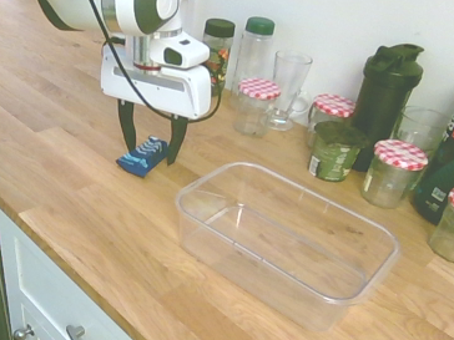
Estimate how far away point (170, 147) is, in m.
0.810
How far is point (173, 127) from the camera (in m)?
0.787
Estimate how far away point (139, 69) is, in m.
0.753
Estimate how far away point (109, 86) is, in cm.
82.1
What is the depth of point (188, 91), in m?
0.731
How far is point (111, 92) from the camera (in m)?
0.824
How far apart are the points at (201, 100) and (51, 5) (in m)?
0.248
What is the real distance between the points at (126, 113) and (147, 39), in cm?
15.6
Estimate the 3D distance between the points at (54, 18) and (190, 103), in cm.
22.8
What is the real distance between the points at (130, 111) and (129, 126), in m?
0.027
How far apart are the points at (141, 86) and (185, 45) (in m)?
0.102
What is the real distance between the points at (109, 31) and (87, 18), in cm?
3.3
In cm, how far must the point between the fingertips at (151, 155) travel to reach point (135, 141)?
4.2
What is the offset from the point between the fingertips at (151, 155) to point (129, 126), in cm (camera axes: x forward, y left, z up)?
-1.2, 3.9, 4.8
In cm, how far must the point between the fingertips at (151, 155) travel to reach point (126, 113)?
8.3
